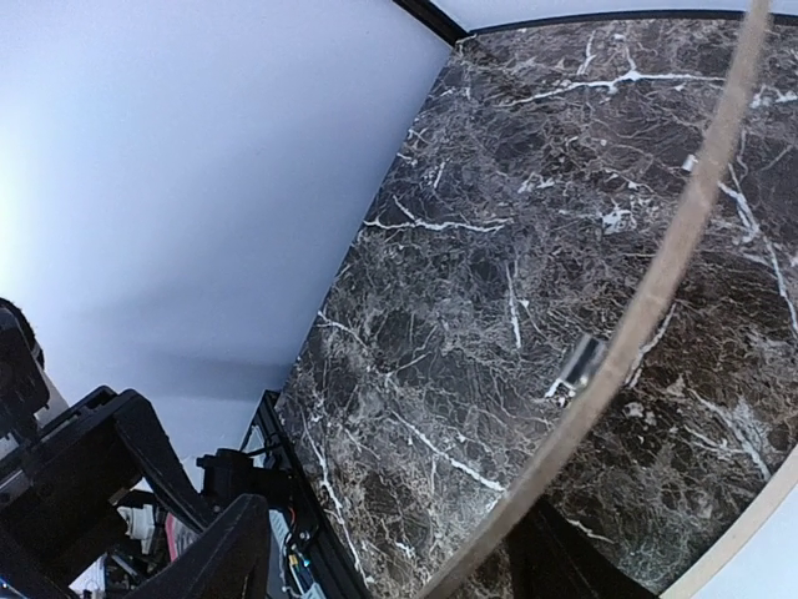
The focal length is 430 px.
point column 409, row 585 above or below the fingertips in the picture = below
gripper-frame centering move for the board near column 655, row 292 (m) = right: 0.201; down: 0.028
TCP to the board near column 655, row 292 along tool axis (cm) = 19.3
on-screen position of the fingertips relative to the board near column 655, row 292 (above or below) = below
